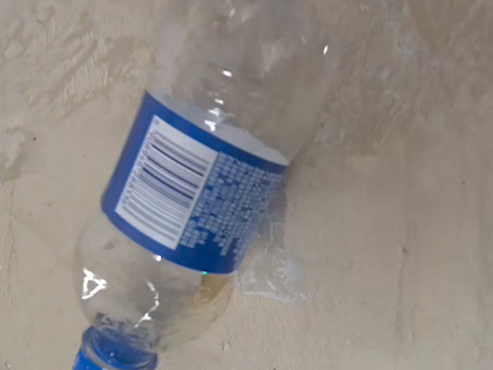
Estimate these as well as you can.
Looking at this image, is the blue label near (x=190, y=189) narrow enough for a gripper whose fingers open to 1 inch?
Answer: No.
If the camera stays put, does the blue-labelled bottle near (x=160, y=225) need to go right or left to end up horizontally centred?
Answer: Right.
